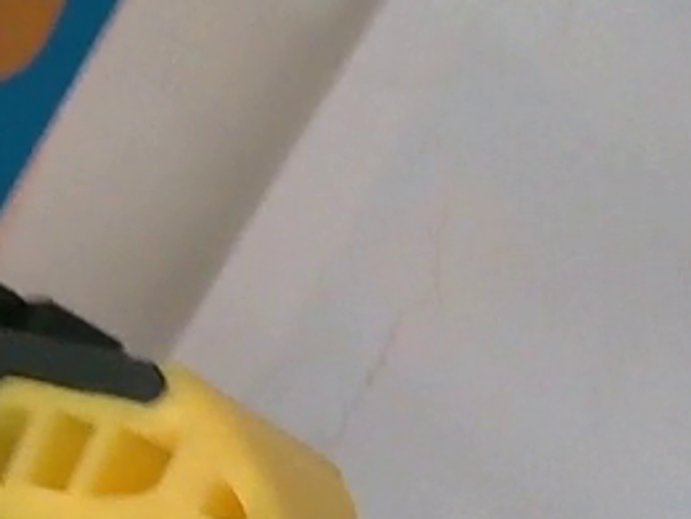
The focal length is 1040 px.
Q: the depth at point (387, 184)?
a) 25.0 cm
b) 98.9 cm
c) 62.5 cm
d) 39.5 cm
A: c
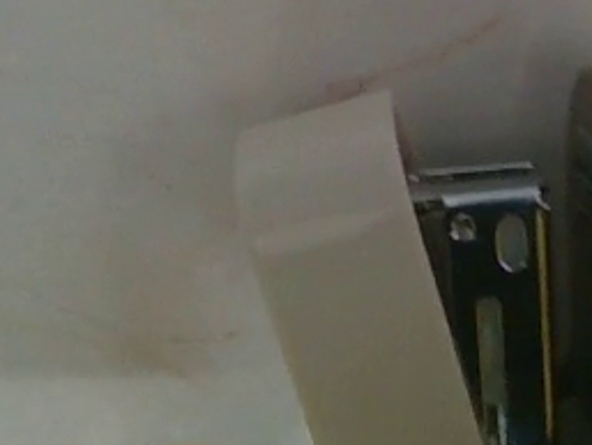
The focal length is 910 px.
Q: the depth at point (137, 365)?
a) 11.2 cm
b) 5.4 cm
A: a
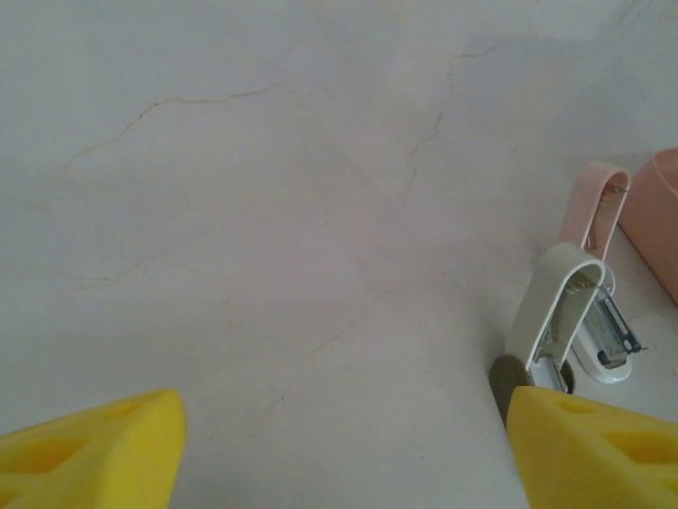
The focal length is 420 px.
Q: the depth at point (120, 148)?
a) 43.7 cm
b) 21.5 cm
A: b
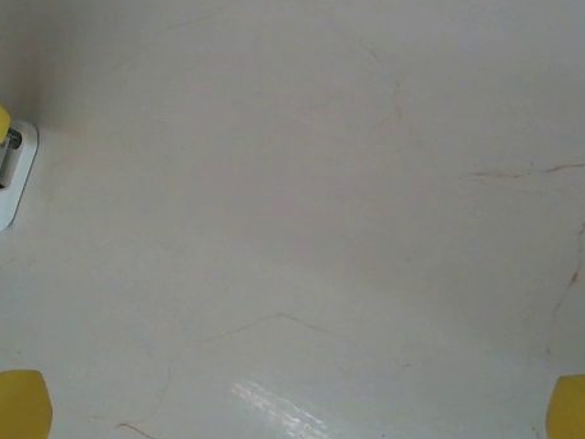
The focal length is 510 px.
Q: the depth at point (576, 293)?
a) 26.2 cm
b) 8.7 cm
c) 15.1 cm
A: c
